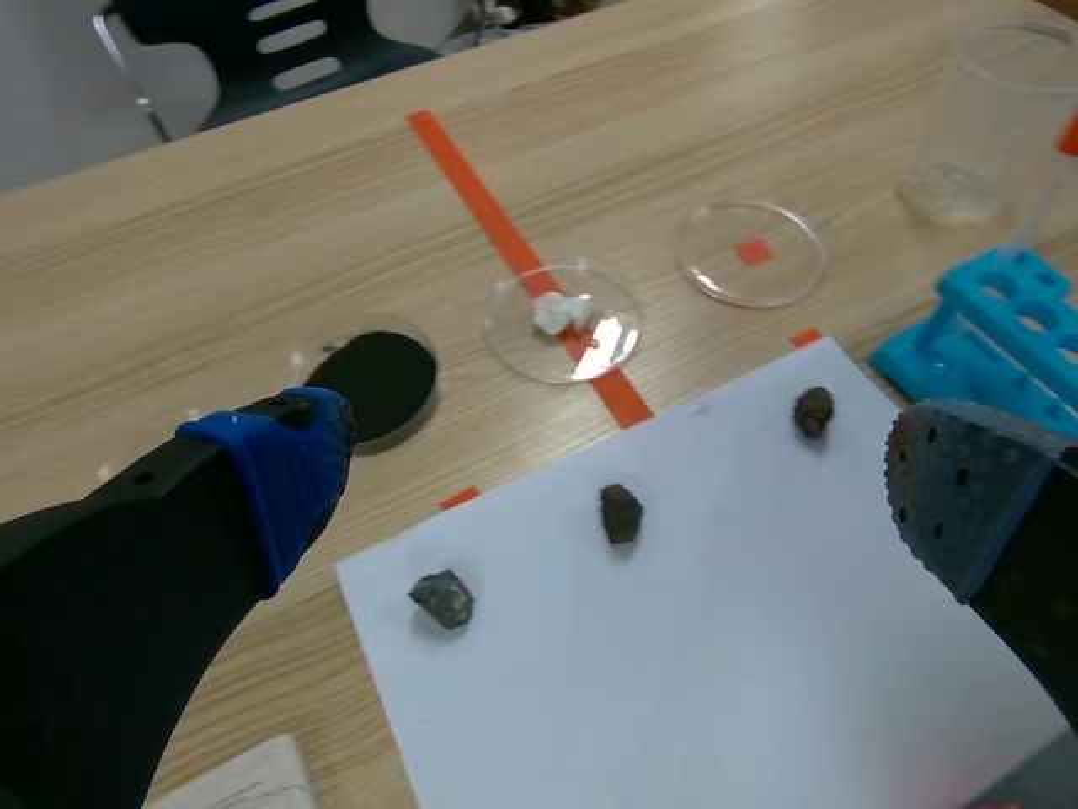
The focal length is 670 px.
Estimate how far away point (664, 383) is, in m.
0.368
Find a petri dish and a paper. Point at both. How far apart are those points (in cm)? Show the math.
Petri dish: at (750, 253), depth ≈ 42.0 cm
Paper: at (765, 656), depth ≈ 28.8 cm
Offset in the image plane ≈ 21.1 cm
Depth offset = 42.0 - 28.8 = 13.2 cm
Distance = √(offset in the image plane² + depth offset²) = √(21.1² + 13.2²) = 24.9 cm
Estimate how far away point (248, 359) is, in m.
0.387
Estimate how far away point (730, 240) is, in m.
0.427
